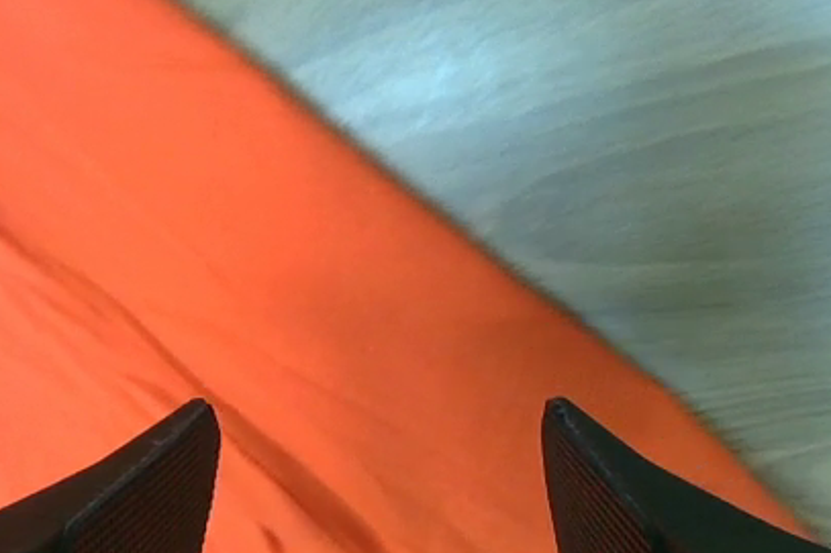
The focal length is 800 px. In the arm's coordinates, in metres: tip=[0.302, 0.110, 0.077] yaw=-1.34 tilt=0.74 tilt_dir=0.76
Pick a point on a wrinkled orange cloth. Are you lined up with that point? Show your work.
Wrinkled orange cloth: pixel (45, 219)
Going straight down, the gripper lands at: (490, 328)
Offset right in the picture ≈ -0.148 m
Offset up in the picture ≈ 0.022 m
Picture right, in the arm's axes = (cos(yaw), sin(yaw)) = (cos(-1.34), sin(-1.34)) = (0.229, -0.973)
Picture up, in the arm's axes = (-sin(yaw), cos(yaw)) = (0.973, 0.229)
Move = offset right × picture right + offset up × picture up = -0.148 × (0.229, -0.973) + 0.022 × (0.973, 0.229) = (-0.012, 0.149) m
Goal = tip + move = (0.302, 0.110) + (-0.012, 0.149) = (0.290, 0.259) m
Distance to move = √((-0.012)² + 0.149²) = 0.149 m
Lined up (within 0.02 m)? 0.149 ≥ 0.02, so no
